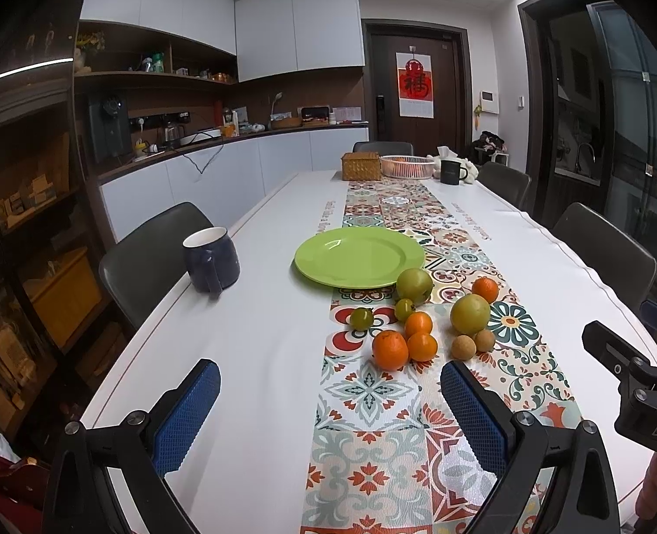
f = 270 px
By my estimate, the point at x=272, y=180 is 213.8 cm from the camera.
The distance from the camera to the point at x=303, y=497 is 14.9 cm.
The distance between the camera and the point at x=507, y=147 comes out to 177.8 cm.
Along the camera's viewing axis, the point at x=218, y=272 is 39.3 cm out.
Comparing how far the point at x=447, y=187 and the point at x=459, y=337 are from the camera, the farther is the point at x=447, y=187.
